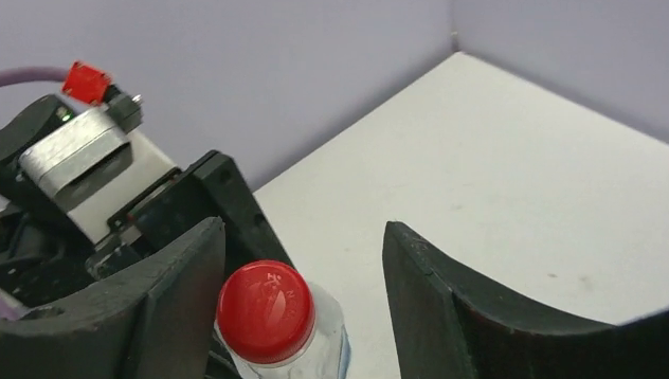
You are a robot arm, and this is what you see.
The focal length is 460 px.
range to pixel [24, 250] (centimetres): 31.0
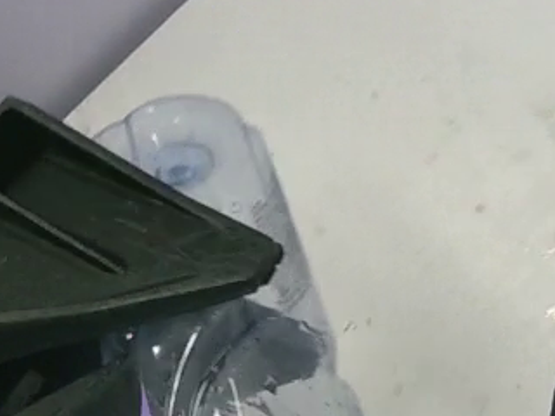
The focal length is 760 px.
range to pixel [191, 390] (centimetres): 17.6
